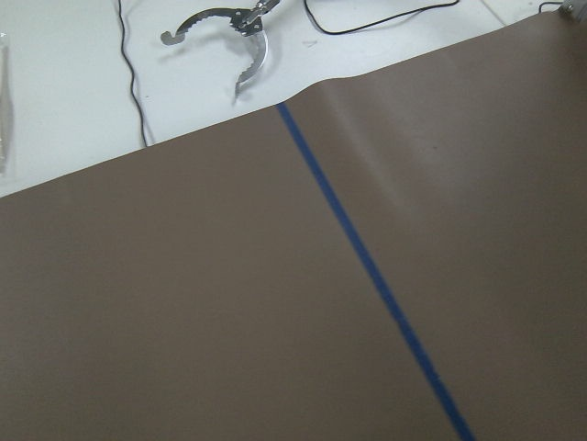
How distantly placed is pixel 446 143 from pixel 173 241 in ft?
0.93

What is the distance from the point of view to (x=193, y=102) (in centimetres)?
59.6

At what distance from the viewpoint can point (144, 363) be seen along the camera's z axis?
0.34 meters

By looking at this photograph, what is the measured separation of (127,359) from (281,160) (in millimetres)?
226

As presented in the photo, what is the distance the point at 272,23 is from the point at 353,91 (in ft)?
0.91

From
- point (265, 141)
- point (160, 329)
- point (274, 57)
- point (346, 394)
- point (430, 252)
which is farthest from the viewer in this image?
point (274, 57)

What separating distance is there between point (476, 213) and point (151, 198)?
0.31 m

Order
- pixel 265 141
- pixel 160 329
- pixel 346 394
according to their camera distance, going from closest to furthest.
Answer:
pixel 346 394, pixel 160 329, pixel 265 141

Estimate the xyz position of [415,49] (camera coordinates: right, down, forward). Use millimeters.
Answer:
(178, -256, 629)

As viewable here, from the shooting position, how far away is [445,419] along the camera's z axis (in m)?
0.32

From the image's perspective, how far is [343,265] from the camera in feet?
1.24

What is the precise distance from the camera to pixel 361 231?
1.280 feet

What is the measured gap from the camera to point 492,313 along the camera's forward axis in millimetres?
356

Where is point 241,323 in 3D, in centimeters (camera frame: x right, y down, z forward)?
(-4.4, 8.4, 35.6)

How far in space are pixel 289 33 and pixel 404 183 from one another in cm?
36.2

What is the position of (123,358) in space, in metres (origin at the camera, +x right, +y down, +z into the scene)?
(-0.138, 0.110, 0.346)

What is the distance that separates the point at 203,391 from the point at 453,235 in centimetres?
25.3

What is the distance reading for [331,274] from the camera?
0.37m

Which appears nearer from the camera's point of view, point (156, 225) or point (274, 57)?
point (156, 225)

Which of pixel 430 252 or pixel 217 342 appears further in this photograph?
pixel 430 252

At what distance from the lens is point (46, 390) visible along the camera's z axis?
336 millimetres

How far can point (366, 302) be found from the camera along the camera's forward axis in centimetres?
36.2

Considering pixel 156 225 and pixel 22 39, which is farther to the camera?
pixel 22 39
